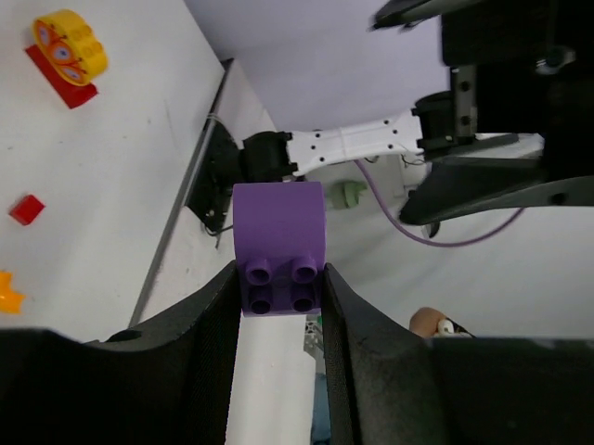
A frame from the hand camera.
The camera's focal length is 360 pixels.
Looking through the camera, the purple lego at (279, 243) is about 0.12 m away.
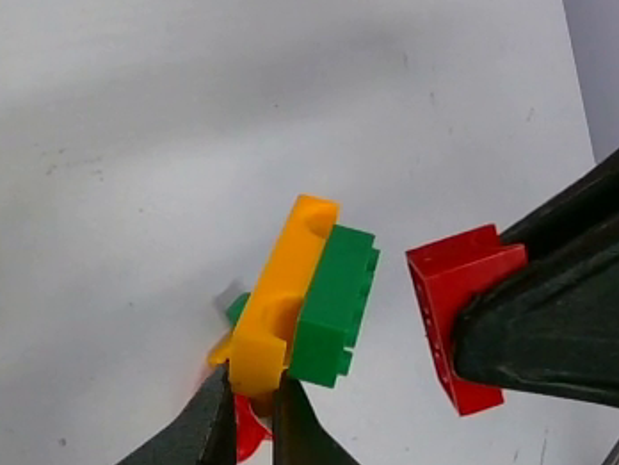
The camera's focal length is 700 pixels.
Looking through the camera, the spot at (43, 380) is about 0.27 m away.
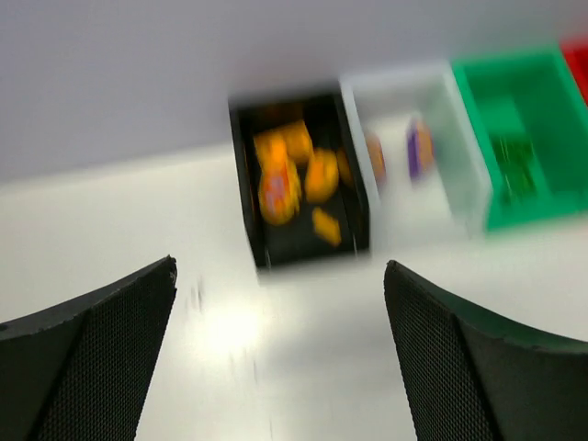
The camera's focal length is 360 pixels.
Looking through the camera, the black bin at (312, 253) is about 0.38 m away.
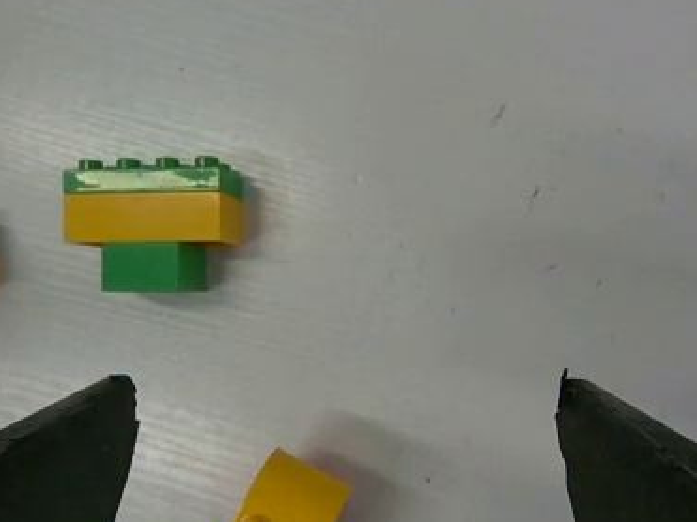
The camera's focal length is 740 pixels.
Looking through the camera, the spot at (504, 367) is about 0.30 m away.
